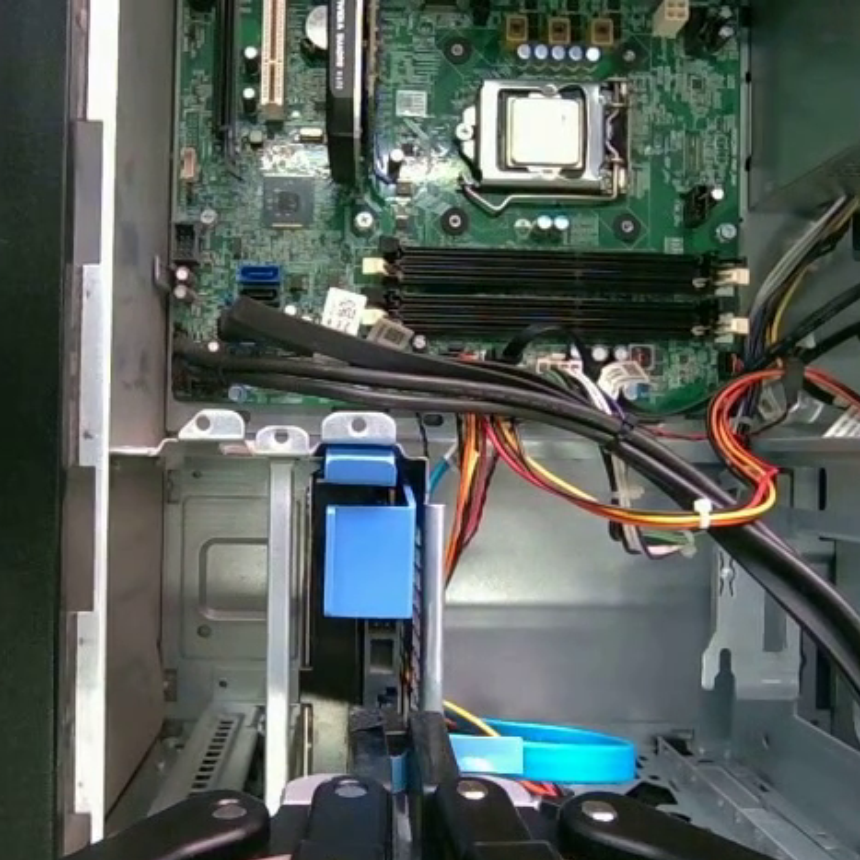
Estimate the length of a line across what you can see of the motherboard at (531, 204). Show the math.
Real size ~ 24.5 cm
Edges: (175, 204), (739, 204)
Size in pixels = 739 - 175 = 564 px
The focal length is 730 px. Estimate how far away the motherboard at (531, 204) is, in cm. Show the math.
Depth = focal length * real size / size in pixels = 730 * 24.5 / 564 = 31.7 cm
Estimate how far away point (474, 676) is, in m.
0.327
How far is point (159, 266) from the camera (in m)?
0.293
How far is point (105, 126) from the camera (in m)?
0.160
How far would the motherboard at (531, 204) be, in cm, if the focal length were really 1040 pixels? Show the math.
Depth = focal length * real size / size in pixels = 1040 * 24.5 / 564 = 45.2 cm
